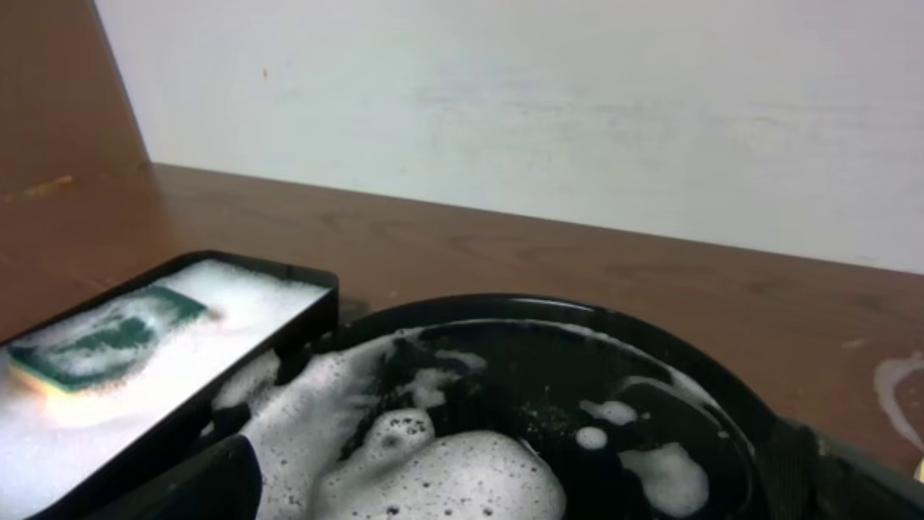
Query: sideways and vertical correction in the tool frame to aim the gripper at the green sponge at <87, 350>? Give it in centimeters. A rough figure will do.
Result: 29 cm left; 12 cm down
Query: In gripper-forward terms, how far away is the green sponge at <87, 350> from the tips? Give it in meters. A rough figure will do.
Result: approx. 0.23 m
